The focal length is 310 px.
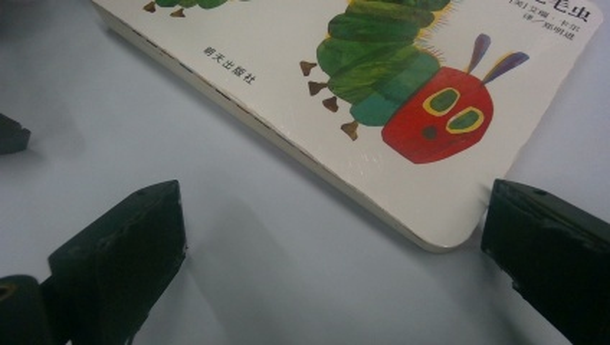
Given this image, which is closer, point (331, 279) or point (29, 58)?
point (331, 279)

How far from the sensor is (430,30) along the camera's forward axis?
115 millimetres

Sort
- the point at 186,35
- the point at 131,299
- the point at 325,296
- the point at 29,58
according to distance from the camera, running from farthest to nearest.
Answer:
the point at 29,58 > the point at 186,35 > the point at 325,296 > the point at 131,299

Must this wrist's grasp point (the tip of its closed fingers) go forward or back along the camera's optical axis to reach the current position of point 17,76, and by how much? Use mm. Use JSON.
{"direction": "forward", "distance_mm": 29}

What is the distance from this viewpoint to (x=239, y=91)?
101mm

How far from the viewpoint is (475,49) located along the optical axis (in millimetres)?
110

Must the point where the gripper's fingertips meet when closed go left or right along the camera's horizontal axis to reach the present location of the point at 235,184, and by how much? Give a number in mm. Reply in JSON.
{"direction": "left", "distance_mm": 33}

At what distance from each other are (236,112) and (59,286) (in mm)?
68

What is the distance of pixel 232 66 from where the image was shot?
0.106 meters

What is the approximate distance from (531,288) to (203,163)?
0.336 feet

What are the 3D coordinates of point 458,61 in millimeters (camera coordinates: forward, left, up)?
(107, -53, 38)

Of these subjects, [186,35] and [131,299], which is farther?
[186,35]

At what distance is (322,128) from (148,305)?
64 mm

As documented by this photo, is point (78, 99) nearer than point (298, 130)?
No

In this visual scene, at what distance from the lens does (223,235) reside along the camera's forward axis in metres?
0.103

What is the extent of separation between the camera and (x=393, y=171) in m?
0.090

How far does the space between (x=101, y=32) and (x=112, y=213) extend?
0.128m

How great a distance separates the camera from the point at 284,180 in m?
0.105

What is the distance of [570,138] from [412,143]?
6.5cm

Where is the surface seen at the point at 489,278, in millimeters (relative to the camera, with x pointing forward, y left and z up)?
(92, -55, -31)

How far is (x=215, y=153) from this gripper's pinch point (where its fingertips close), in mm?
44

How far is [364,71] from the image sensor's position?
0.105 meters

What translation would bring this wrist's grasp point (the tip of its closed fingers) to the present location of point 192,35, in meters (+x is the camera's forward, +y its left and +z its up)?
(0.002, 0.050, 0.057)

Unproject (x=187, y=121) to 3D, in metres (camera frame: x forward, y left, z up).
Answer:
(0.122, 0.045, 0.020)

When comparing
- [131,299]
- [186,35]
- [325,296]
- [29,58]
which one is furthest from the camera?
[29,58]

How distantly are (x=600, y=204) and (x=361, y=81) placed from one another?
0.086 metres

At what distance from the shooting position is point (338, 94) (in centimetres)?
10.1
